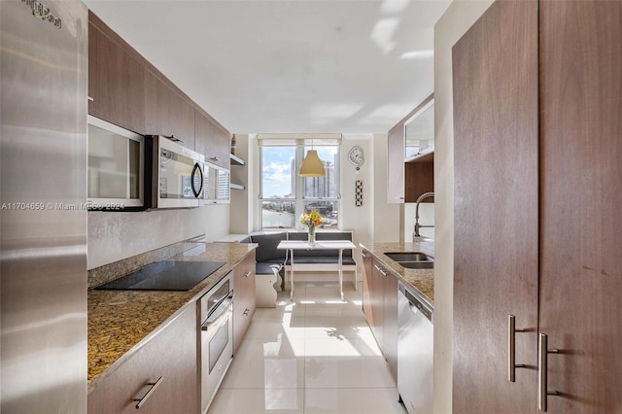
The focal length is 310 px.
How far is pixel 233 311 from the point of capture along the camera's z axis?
2.53 meters

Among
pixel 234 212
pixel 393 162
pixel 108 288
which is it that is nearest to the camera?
pixel 108 288

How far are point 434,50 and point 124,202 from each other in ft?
5.55

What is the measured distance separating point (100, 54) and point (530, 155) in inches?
66.2

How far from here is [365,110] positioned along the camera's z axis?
290 cm

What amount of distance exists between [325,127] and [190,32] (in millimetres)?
2253

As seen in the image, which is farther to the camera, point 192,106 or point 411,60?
point 192,106

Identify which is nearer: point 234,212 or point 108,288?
point 108,288

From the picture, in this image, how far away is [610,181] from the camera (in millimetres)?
552

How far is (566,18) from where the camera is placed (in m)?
0.64

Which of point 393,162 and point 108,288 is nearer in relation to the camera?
point 108,288

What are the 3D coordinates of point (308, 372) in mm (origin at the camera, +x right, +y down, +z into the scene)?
(-19, 1323, 2439)

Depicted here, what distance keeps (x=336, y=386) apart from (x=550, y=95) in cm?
226

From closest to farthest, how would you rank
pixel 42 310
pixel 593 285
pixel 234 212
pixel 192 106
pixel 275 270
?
pixel 42 310
pixel 593 285
pixel 192 106
pixel 275 270
pixel 234 212

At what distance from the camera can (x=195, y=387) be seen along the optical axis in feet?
5.63

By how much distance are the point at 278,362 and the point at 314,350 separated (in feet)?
1.23

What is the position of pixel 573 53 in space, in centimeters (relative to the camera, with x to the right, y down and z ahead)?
(54, -31, 63)

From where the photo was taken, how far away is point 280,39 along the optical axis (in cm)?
163

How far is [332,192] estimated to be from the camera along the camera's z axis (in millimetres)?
5656

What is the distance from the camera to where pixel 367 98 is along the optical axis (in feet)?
8.45

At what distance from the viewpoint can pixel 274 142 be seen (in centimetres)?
554

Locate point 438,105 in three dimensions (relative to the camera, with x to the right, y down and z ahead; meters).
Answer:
(0.60, -0.48, 1.44)

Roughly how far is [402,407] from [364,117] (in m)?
2.52
